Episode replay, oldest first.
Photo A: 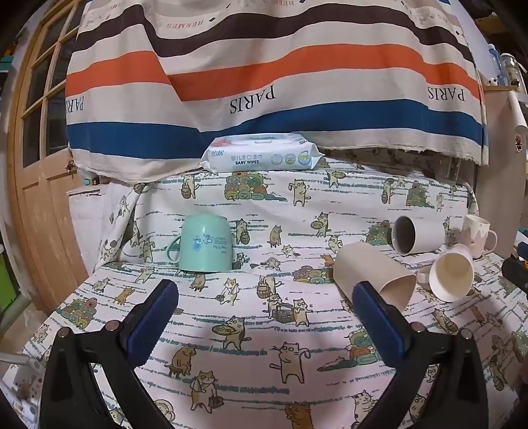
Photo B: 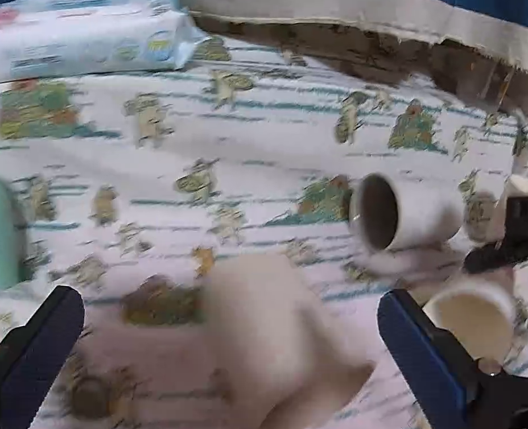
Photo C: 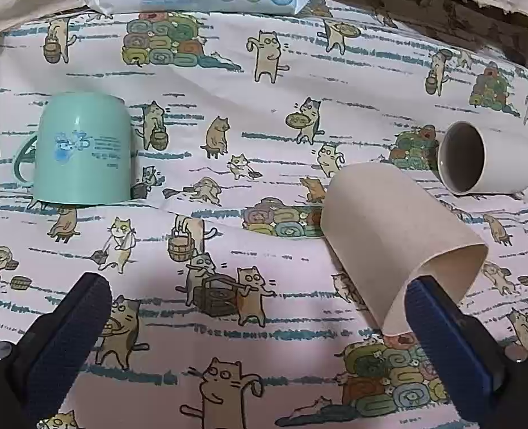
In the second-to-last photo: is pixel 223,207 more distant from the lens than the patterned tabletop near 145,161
yes
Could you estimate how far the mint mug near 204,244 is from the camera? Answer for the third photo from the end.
From the lens, the mint mug near 204,244 is about 29.9 cm away.
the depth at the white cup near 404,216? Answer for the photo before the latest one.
From where the picture was taken, the white cup near 404,216 is about 30.8 cm away.
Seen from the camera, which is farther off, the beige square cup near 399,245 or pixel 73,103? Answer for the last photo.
Between the beige square cup near 399,245 and pixel 73,103, the greater distance from the camera belongs to pixel 73,103.
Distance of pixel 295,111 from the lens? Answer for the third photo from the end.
From where the picture was taken, pixel 295,111 is about 39.8 cm away.
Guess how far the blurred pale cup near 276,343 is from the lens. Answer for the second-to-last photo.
The blurred pale cup near 276,343 sits 16.6 cm from the camera.
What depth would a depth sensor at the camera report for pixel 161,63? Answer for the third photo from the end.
The photo places pixel 161,63 at a depth of 29.6 cm.
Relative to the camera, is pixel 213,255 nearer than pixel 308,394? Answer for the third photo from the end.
no
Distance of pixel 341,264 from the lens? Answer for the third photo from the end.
From the lens, pixel 341,264 is about 25.3 cm away.
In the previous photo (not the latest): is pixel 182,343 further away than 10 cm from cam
yes
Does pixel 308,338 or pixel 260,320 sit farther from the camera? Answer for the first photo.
Comparing pixel 308,338 with pixel 260,320, the object at greater depth is pixel 260,320.
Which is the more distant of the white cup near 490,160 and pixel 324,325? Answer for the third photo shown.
Between the white cup near 490,160 and pixel 324,325, the object deeper in the scene is the white cup near 490,160.
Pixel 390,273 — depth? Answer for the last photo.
The depth at pixel 390,273 is 17.8 cm.
